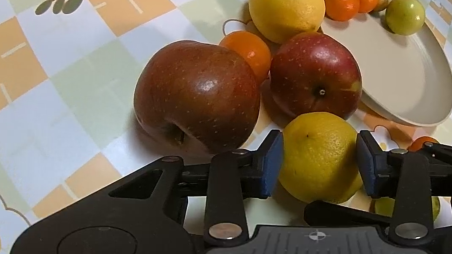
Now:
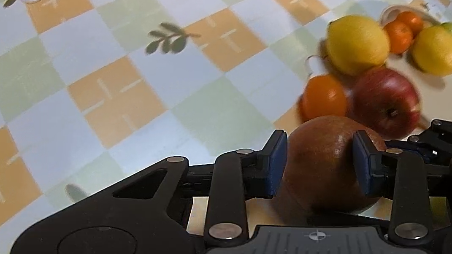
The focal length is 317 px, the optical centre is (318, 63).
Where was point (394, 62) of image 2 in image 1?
[333, 30]
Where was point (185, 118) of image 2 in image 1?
[64, 89]
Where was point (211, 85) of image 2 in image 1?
[100, 51]
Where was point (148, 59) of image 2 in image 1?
[36, 20]
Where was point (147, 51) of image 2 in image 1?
[37, 11]
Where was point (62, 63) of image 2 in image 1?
out of view
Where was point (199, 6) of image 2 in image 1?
out of view
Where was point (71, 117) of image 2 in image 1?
out of view
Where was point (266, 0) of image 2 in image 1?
out of view
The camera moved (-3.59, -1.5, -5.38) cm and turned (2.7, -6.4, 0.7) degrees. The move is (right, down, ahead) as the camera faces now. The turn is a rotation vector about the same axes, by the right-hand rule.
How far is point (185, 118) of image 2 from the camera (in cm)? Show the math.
In image 1: (64, 89)
Lens distortion: too large to triangulate
Depth by eye ~ 20.7 cm
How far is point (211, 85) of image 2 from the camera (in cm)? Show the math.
In image 1: (100, 51)
Lens distortion: too large to triangulate
Depth by eye ~ 23.3 cm
